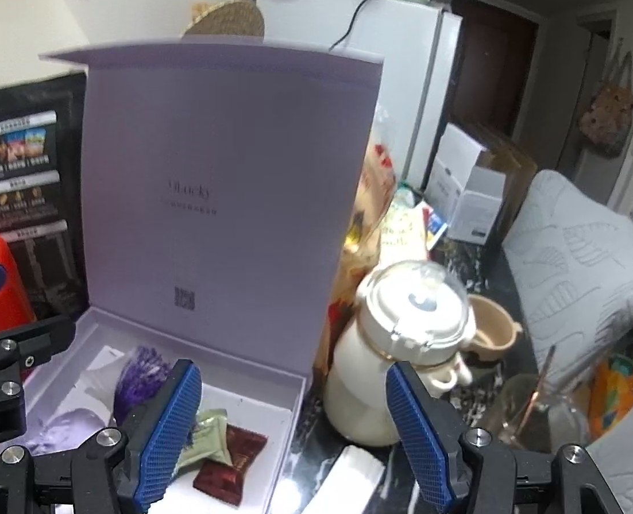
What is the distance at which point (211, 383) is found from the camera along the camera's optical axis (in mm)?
303

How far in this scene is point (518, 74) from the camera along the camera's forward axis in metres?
2.75

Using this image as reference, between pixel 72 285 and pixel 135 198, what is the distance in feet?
0.48

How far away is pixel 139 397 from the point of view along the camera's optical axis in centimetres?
24.0

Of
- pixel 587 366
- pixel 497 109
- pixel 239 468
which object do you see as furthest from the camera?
pixel 497 109

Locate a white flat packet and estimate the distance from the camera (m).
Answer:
(330, 511), 0.214 m

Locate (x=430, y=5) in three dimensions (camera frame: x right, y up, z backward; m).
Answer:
(0.286, 0.610, -0.669)

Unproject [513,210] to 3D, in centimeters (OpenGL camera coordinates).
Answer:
(46.8, 11.3, -74.5)

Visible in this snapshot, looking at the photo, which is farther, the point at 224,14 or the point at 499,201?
the point at 499,201

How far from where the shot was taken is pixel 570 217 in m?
0.53

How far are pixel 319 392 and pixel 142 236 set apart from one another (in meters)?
0.21

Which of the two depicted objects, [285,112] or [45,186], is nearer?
[285,112]

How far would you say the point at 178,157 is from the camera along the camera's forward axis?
0.22 metres

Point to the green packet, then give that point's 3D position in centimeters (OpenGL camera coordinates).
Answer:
(209, 440), at (-8.4, -14.7, -24.8)

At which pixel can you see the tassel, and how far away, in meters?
(141, 378), 0.250 meters

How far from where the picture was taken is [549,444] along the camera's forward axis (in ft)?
0.64

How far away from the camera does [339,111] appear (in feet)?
0.64

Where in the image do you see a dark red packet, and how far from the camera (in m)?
[239,468], 0.240 m

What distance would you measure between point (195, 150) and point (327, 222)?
0.10m

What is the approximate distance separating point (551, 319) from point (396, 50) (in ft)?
2.16

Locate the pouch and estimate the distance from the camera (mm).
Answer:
(72, 425), 208 mm

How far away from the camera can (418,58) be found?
28.22 inches

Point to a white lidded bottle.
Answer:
(392, 356)
